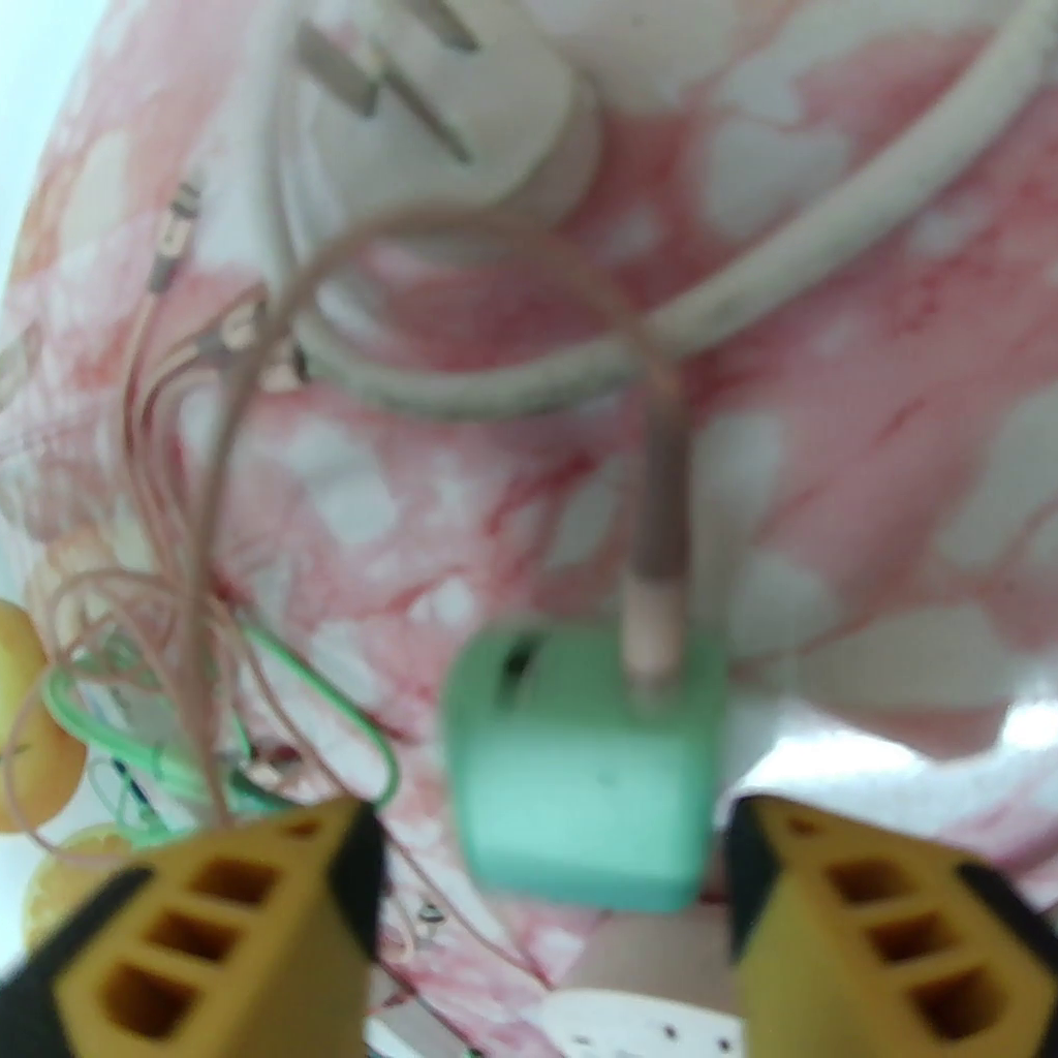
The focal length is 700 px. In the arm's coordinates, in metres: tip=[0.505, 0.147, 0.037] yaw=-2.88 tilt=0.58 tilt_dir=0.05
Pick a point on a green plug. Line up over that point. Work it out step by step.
Green plug: at (580, 764)
Where the gripper would land: (578, 834)
Gap right in the picture ≈ -0.001 m
Gap up in the picture ≈ 0.014 m
Picture right, in the arm's axes = (cos(yaw), sin(yaw)) = (cos(-2.88), sin(-2.88)) = (-0.966, -0.259)
Picture up, in the arm's axes = (-sin(yaw), cos(yaw)) = (0.259, -0.966)
Move = gap right × picture right + gap up × picture up = -0.001 × (-0.966, -0.259) + 0.014 × (0.259, -0.966) = (0.005, -0.013) m
Goal = tip + move = (0.505, 0.147) + (0.005, -0.013) = (0.510, 0.134) m
Length of the move = √(0.005² + (-0.013)²) = 0.014 m
Already lined up (within 0.02 m)? 0.014 < 0.02, so yes
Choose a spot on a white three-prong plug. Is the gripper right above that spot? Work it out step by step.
White three-prong plug: at (431, 93)
Where the gripper would land: (578, 834)
Gap right in the picture ≈ -0.042 m
Gap up in the picture ≈ 0.105 m
Picture right, in the arm's axes = (cos(yaw), sin(yaw)) = (cos(-2.88), sin(-2.88)) = (-0.966, -0.259)
Picture up, in the arm's axes = (-sin(yaw), cos(yaw)) = (0.259, -0.966)
Move = gap right × picture right + gap up × picture up = -0.042 × (-0.966, -0.259) + 0.105 × (0.259, -0.966) = (0.068, -0.091) m
Goal = tip + move = (0.505, 0.147) + (0.068, -0.091) = (0.573, 0.056) m
Length of the move = √(0.068² + (-0.091)²) = 0.114 m
Lined up (within 0.02 m)? 0.114 ≥ 0.02, so no
